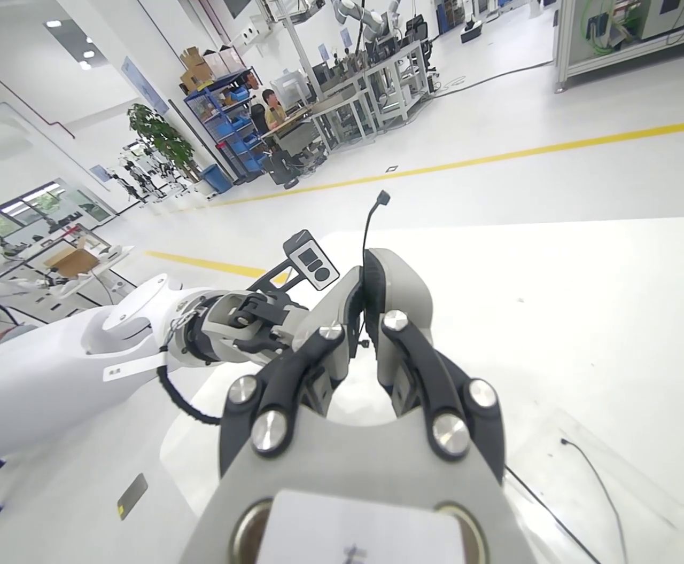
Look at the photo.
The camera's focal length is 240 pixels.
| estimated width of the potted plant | 0.52 meters |
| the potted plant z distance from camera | 4.24 meters |
